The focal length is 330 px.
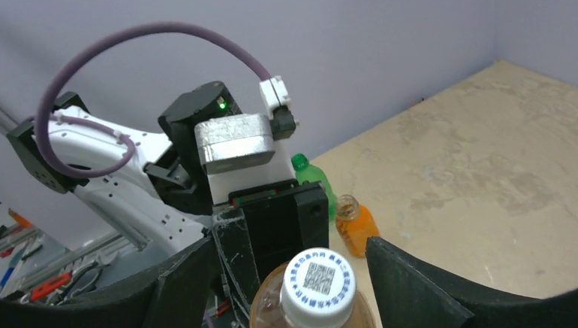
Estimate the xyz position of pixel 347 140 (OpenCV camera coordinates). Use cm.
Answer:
(15.6, -6.2, 85.9)

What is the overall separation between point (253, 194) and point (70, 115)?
1.047ft

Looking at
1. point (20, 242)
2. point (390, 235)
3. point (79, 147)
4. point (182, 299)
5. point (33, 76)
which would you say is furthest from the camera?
point (20, 242)

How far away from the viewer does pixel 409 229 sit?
0.570 meters

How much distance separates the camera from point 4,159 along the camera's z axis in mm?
826

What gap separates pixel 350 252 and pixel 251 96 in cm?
40.4

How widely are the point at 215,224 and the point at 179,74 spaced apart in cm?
56.8

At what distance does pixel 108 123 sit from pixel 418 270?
424 millimetres

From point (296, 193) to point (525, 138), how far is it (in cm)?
58.2

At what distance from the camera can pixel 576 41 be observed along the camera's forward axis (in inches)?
23.45

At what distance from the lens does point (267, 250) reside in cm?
23.3

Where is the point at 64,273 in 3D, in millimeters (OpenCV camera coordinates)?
(-640, 311, 931)

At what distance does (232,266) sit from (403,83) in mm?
728

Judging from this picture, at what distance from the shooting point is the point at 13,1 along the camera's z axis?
567 millimetres

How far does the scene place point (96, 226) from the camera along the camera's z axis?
1031 mm

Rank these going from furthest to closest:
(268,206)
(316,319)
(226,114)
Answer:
(226,114) > (268,206) > (316,319)

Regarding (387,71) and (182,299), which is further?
(387,71)

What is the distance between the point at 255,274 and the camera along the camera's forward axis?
8.37 inches

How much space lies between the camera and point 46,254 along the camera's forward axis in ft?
3.785

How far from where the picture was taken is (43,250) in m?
1.185

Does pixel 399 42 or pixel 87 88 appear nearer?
pixel 87 88

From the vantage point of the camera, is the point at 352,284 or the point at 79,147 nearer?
the point at 352,284

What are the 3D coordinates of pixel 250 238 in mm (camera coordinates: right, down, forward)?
(-26, 51, 224)
